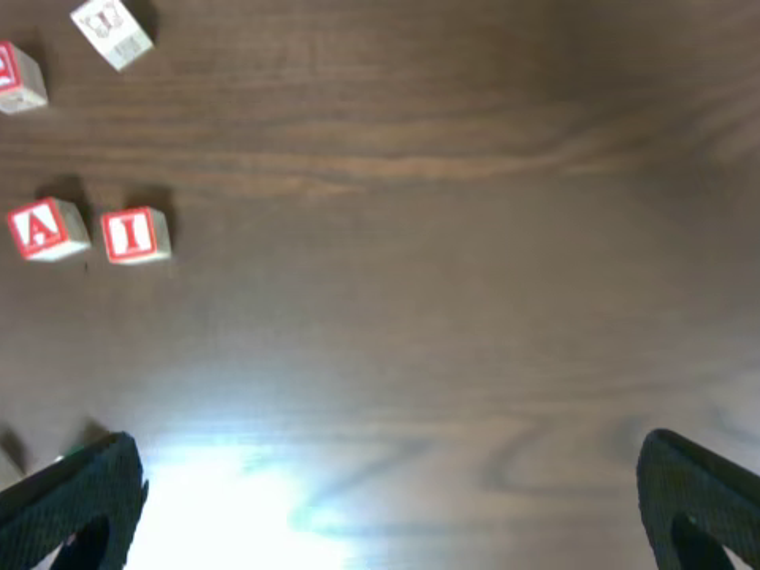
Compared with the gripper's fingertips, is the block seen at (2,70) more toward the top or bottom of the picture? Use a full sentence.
The block seen at (2,70) is nearer the top of the picture than the gripper's fingertips.
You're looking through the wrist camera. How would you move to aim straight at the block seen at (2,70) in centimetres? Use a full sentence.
Before approaching the block seen at (2,70), the arm must first move 23.7 cm to the left and 6.0 cm up.
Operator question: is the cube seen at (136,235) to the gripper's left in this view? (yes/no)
yes
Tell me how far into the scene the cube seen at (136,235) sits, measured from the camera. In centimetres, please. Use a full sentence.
The estimated depth of the cube seen at (136,235) from the camera is 31.9 cm.
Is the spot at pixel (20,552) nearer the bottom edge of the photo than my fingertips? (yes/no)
Yes.
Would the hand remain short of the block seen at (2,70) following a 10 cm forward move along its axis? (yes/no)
yes
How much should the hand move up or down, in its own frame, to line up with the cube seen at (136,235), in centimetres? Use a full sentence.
For the arm to point straight at the cube seen at (136,235), its up/down shift in the end effector's frame is 3.4 cm down.
